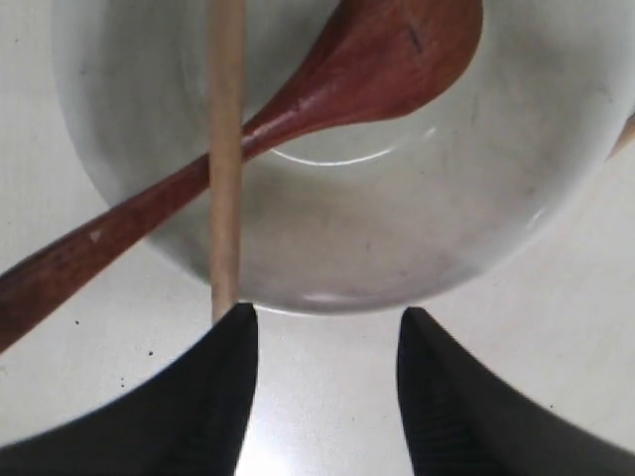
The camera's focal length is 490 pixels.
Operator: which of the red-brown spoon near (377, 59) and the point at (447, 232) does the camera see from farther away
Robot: The point at (447, 232)
